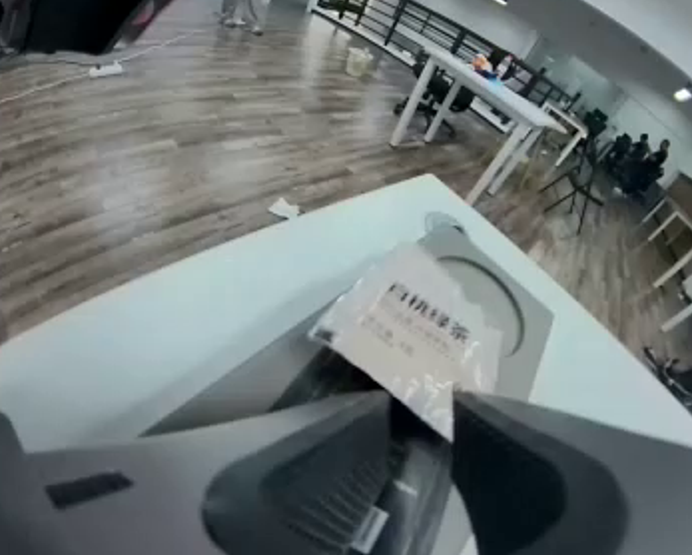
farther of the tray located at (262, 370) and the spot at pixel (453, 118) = spot at pixel (453, 118)
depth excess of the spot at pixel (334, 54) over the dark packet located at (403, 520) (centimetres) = 300.8
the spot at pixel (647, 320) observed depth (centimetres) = 174.4
